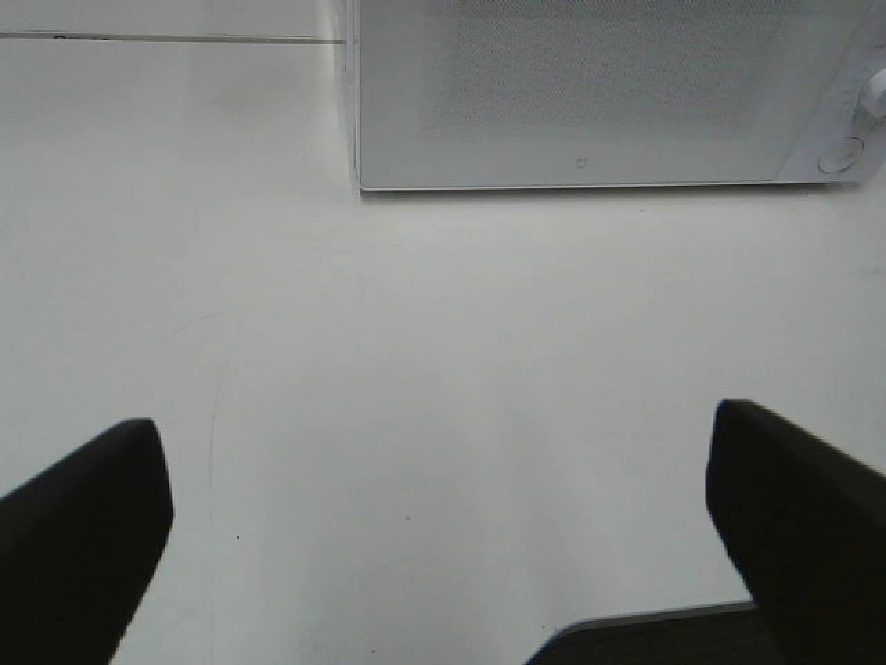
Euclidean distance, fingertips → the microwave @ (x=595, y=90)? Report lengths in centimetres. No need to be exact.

42 cm.

